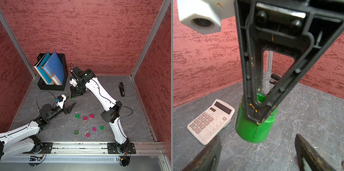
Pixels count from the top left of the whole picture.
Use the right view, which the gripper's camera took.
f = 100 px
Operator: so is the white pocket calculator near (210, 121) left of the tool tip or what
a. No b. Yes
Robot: b
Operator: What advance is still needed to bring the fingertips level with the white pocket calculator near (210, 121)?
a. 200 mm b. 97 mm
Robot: a
